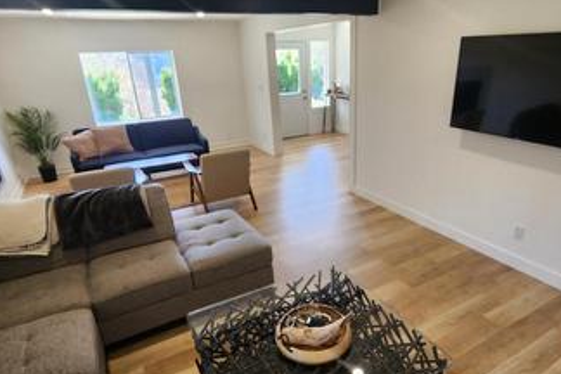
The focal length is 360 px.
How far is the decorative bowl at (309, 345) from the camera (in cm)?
155.9
